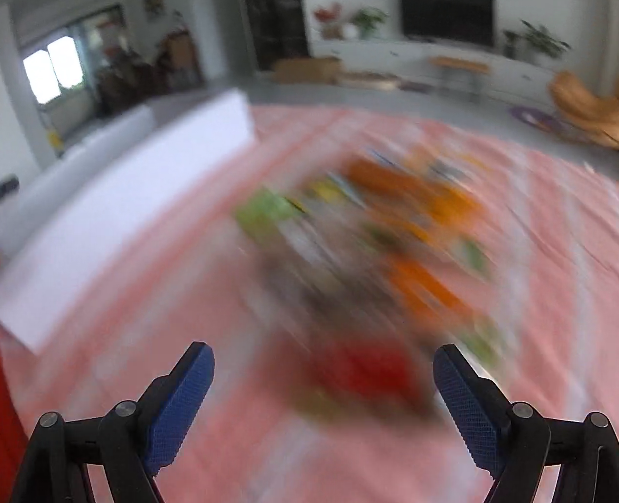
**Hey, which is nearer the camera, pixel (436, 20) or pixel (304, 76)?**
Pixel (436, 20)

**farther from camera: pixel (492, 410) than the box at pixel (129, 213)?**
No

**In this image, is pixel (265, 100) over 180 centimetres away from the camera?**
Yes

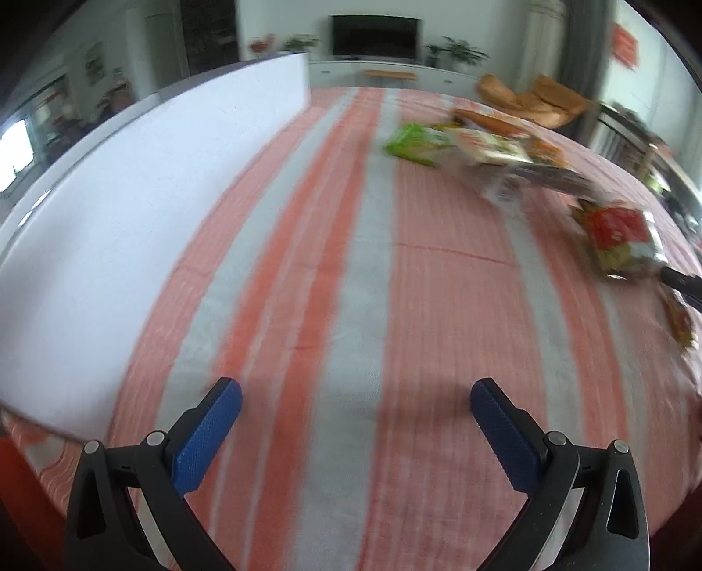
**Hey, which is nearer the camera, pixel (442, 268) or pixel (408, 449)?**
Pixel (408, 449)

**farther from camera: pixel (342, 242) than pixel (433, 361)?**
Yes

**In this image, is pixel (238, 148) over 36 centimetres away from the camera?**
No

